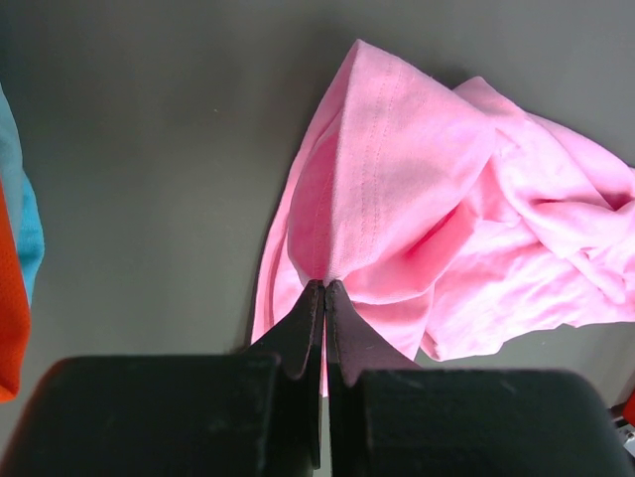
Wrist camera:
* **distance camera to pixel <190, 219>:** 21.6 cm
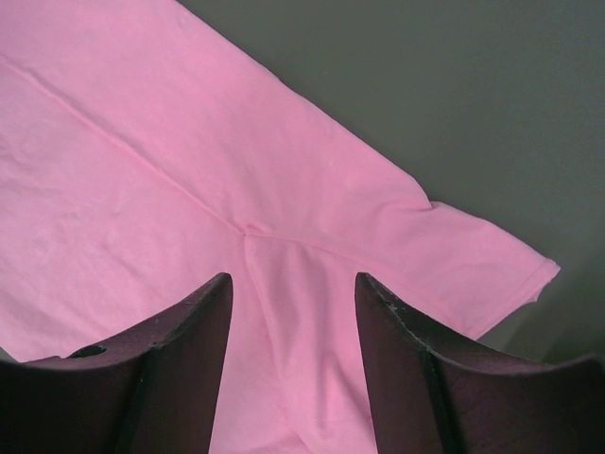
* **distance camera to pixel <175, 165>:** 31.4 cm
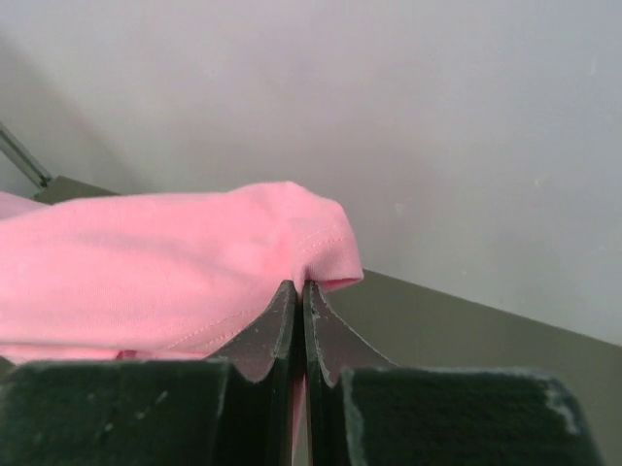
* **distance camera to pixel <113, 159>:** 66.6 cm
